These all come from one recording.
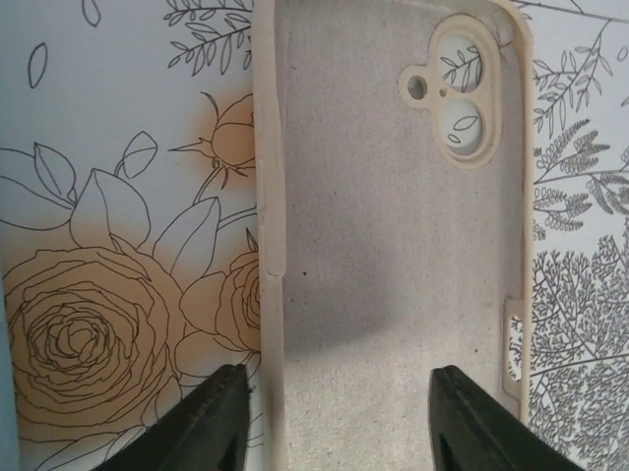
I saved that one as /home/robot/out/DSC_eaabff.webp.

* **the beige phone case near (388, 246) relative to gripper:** Right 13 mm, up 19 mm, forward 32 mm
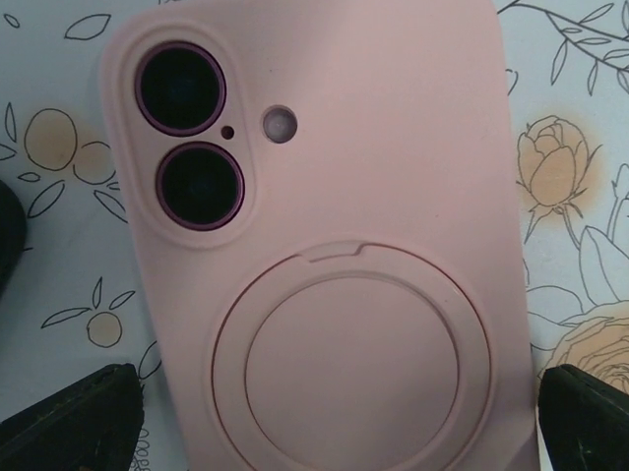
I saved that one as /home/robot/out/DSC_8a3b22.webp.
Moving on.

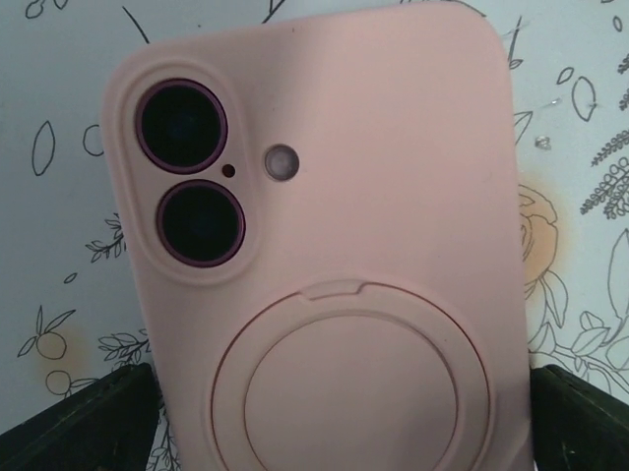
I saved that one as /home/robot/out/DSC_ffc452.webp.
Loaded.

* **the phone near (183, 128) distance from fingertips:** 64 mm
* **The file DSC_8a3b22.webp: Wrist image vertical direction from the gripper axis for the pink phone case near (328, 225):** Up
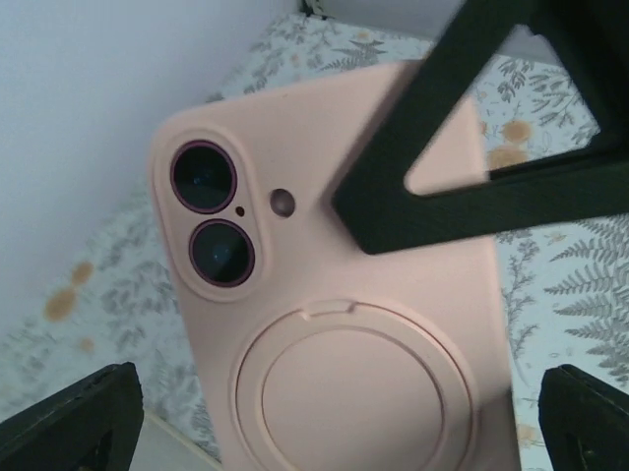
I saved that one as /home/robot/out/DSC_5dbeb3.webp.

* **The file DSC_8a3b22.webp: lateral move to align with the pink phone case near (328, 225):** Left 3 mm
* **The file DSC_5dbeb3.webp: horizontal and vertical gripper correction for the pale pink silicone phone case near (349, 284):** Right 1 mm, up 23 mm
